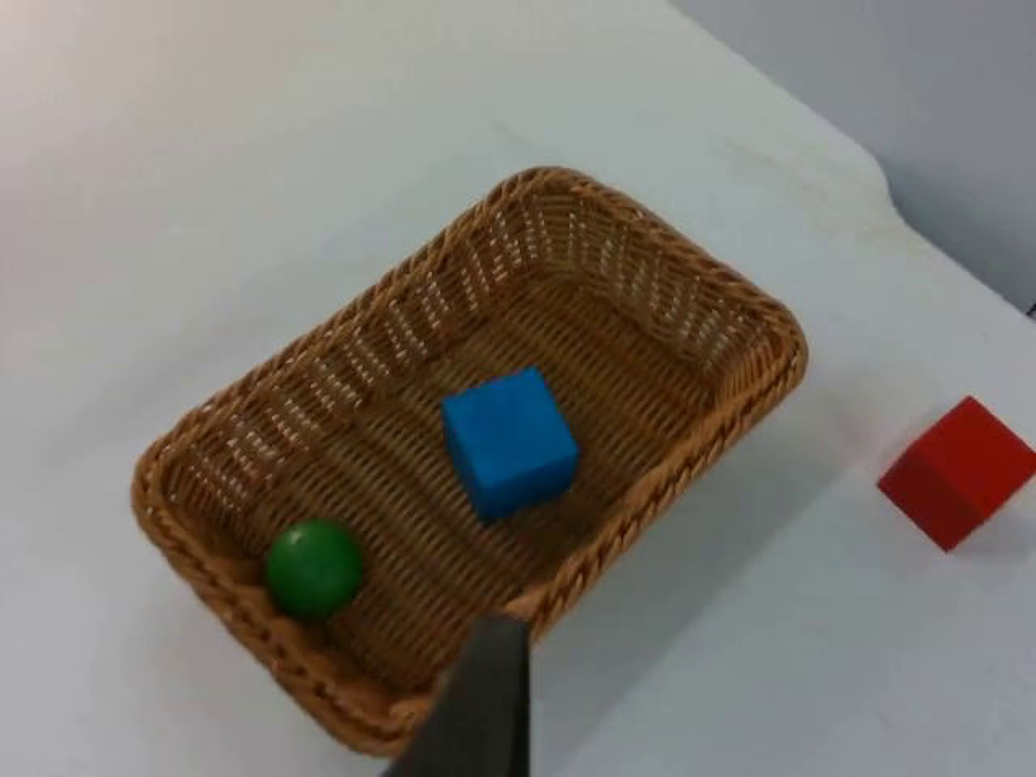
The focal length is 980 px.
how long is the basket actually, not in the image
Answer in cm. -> It comes to about 29.7 cm.
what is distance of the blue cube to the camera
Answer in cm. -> Roughly 48.1 cm from the viewpoint.
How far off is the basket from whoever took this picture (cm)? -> Depth: 47.6 cm.
